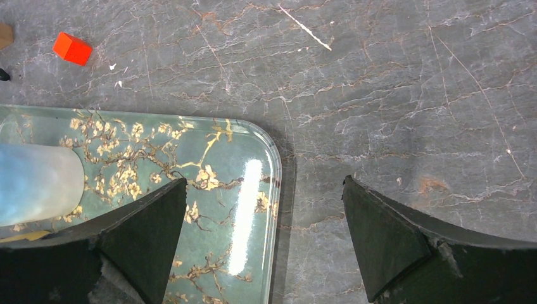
what's the forward distance to the tray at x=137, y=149 from the fingertips along the gripper's pointing direction
I need it in centimeters. approximately 11.0 centimeters
How far away along the pointing direction is the orange block at x=71, y=49 from the gripper fingertips? I need it in centimeters. approximately 21.3 centimeters
